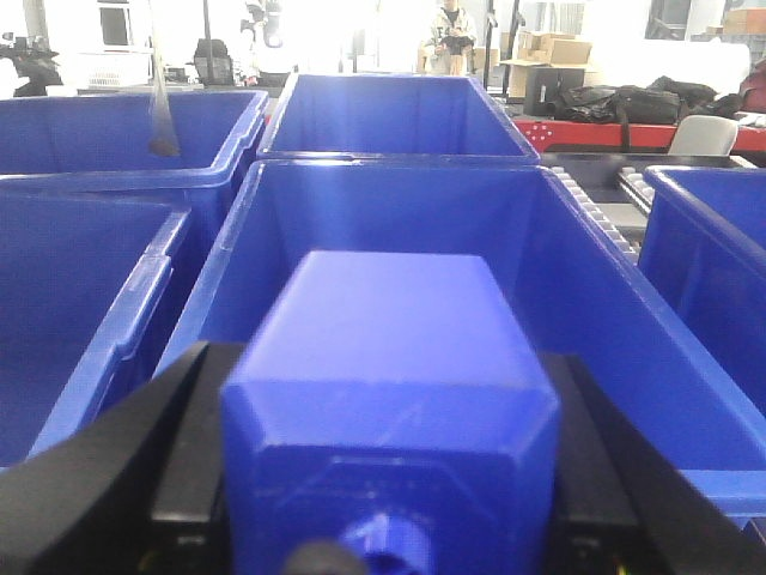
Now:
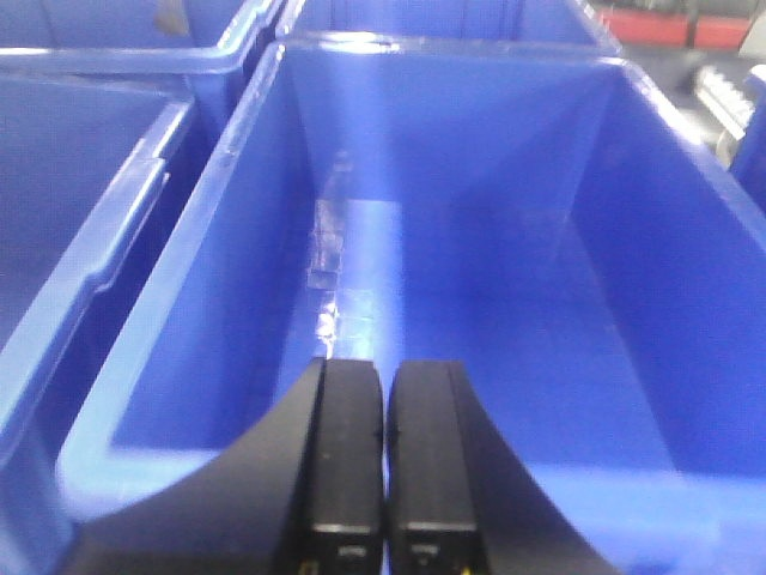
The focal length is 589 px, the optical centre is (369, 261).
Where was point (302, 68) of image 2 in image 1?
[280, 181]
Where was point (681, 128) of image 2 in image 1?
[587, 217]
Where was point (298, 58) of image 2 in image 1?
[277, 172]
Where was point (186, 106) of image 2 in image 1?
[186, 214]
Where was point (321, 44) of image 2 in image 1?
[295, 162]
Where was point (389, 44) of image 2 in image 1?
[351, 160]
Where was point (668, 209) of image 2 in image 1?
[584, 281]
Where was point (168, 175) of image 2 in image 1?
[172, 269]
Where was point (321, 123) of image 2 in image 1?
[296, 225]
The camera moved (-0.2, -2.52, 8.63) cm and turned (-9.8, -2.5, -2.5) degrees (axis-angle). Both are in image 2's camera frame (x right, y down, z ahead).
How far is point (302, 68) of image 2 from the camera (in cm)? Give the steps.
Same point in image 1: (280, 181)
Lens distortion: small
Corrected for the turn = (280, 181) rotated by (9.8, 2.5, 2.5) degrees = (309, 72)
Shift in x = 309 - 302 = 7 px, too small to triangulate
Estimated depth ≈ 56.4 cm
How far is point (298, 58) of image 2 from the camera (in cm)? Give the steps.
Same point in image 1: (277, 172)
Lens distortion: small
Corrected for the turn = (277, 172) rotated by (9.8, 2.5, 2.5) degrees = (306, 62)
Shift in x = 306 - 298 = 8 px, too small to triangulate
Estimated depth ≈ 55.9 cm
